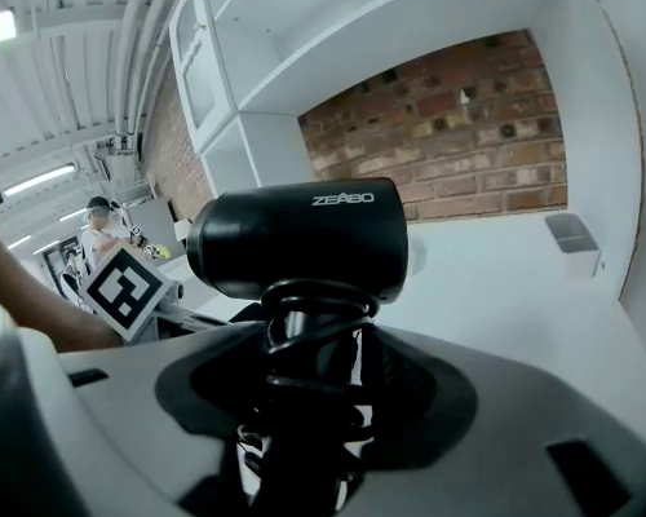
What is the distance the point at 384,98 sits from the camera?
437 millimetres

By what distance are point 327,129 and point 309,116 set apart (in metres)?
0.094

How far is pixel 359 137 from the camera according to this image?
0.542m

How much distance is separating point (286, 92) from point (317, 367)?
52.9 centimetres

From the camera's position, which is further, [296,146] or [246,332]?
[296,146]

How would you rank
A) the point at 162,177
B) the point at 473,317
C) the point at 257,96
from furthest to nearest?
the point at 162,177, the point at 257,96, the point at 473,317

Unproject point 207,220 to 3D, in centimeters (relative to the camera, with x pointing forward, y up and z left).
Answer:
(10.0, 2.0, 6.6)

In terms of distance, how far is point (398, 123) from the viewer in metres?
0.457

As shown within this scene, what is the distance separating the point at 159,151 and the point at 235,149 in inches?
84.80

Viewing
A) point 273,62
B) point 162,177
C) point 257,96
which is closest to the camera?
point 257,96

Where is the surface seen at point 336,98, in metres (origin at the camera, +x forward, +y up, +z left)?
(0.506, 0.514, -0.048)

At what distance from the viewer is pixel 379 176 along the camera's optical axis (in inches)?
22.70

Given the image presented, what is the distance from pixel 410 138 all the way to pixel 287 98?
36.0cm

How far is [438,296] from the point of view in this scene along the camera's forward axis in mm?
357

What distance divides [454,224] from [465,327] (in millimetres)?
290

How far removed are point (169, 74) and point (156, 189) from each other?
197.7cm

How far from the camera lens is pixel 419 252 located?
524mm

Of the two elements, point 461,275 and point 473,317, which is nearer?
point 473,317

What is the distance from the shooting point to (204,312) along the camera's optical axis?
0.574 metres

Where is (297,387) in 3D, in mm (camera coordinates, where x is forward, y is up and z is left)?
(89, -63, 12)

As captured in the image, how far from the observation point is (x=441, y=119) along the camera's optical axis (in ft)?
1.286

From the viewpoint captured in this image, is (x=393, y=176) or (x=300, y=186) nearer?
(x=300, y=186)

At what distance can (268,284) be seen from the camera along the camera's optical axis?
0.335 feet
